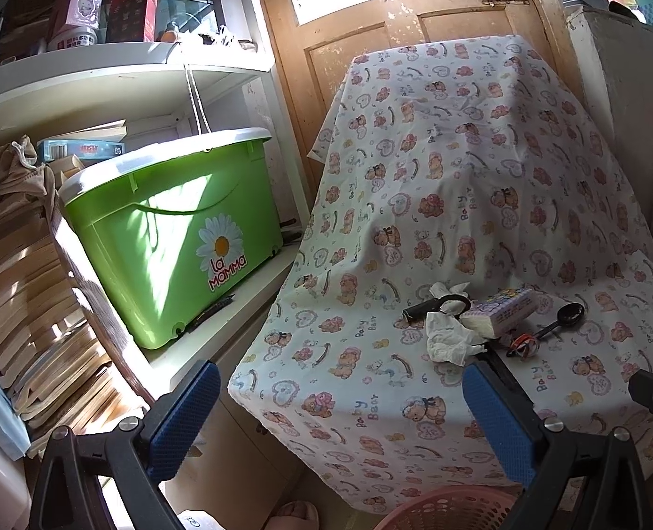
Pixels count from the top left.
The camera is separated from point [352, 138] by 49.7 centimeters.
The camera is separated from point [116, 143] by 37.8 centimeters.
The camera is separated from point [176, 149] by 35.2 centimeters.
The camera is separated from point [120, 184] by 29.0 centimeters.
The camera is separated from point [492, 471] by 21.7 centimeters.
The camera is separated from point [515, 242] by 31.6 centimeters.
